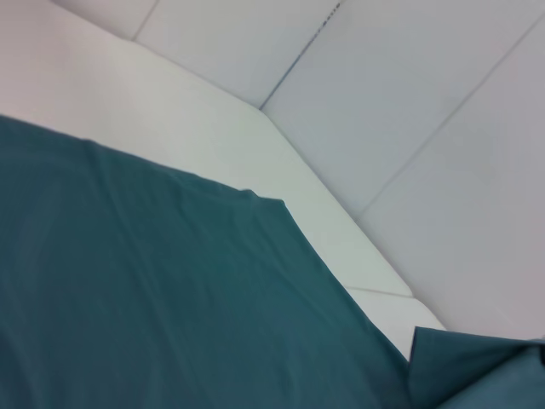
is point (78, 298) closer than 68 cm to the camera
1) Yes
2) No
1
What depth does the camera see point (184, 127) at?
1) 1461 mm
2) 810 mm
2
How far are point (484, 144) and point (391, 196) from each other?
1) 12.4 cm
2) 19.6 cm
2
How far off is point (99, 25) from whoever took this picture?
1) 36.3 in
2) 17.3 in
1
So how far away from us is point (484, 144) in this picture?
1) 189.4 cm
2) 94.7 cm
2
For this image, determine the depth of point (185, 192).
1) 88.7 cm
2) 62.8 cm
2
